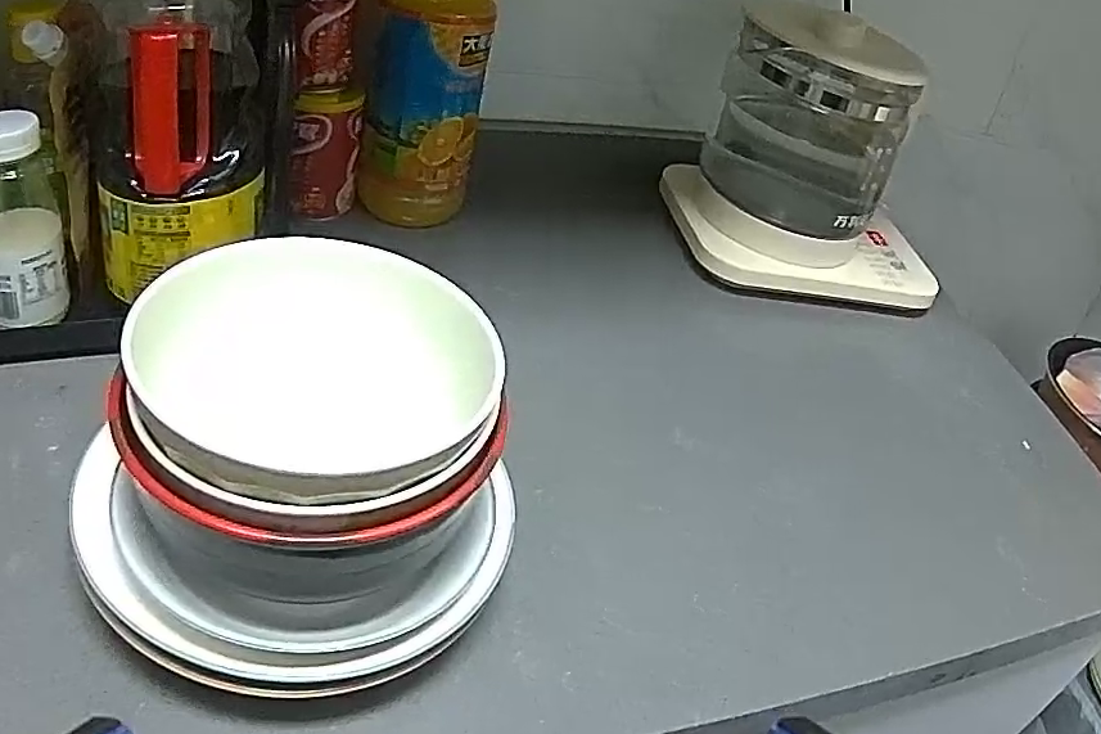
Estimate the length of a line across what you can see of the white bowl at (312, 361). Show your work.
Real size ≈ 15.0 cm
Opposite edges: (126, 368), (504, 368)
Size in pixels = 504 - 126 = 378 px
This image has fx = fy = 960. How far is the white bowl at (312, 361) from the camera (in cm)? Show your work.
Depth = focal length * real size / size in pixels = 960 * 15.0 / 378 = 38.1 cm
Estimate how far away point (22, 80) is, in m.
0.455
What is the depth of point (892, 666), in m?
0.463
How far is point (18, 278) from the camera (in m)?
0.498
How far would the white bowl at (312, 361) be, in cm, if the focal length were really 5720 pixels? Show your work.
Depth = focal length * real size / size in pixels = 5720 * 15.0 / 378 = 227.0 cm
